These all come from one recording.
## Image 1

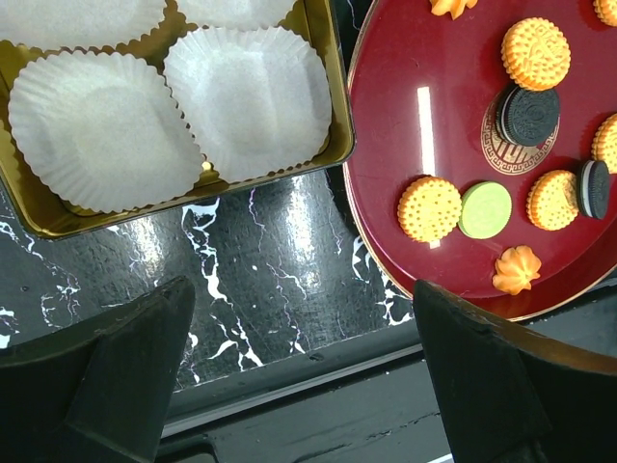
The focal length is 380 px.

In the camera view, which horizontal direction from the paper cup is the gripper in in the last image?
right

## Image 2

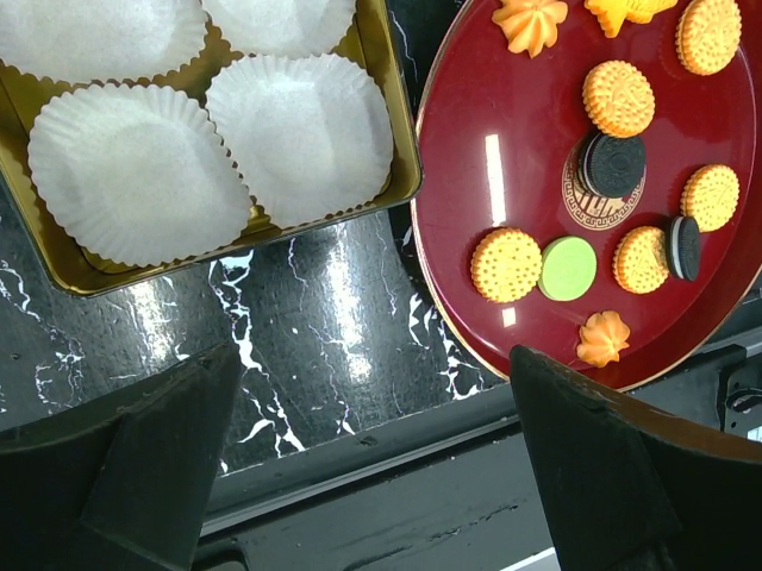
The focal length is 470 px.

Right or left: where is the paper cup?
left

